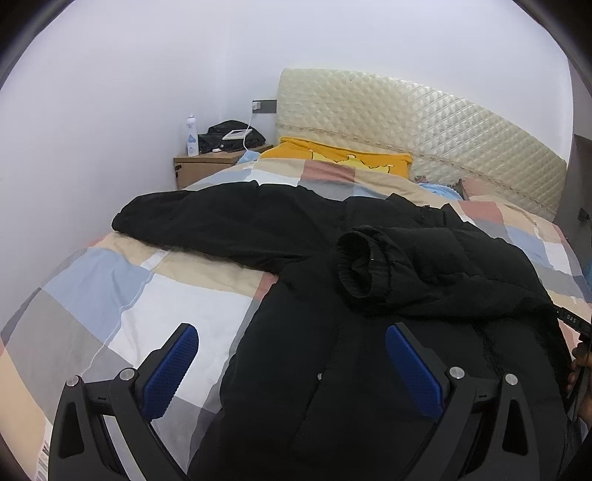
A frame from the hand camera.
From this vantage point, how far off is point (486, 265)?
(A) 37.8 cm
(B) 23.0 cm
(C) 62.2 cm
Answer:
B
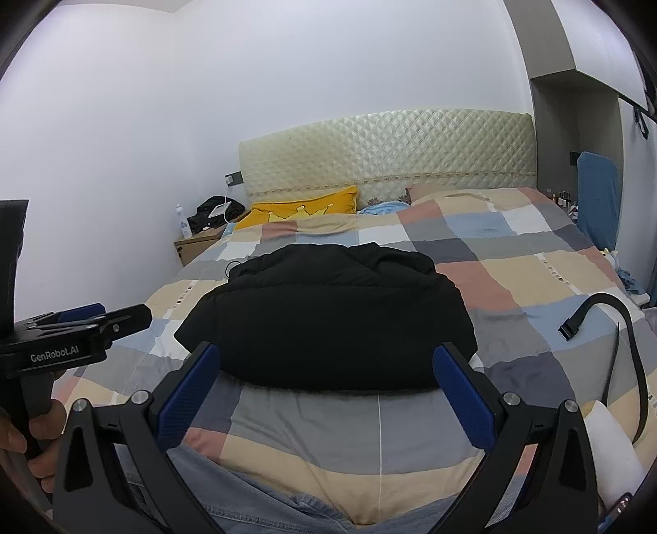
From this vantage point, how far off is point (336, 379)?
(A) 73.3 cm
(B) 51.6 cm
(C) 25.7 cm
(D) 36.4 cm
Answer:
D
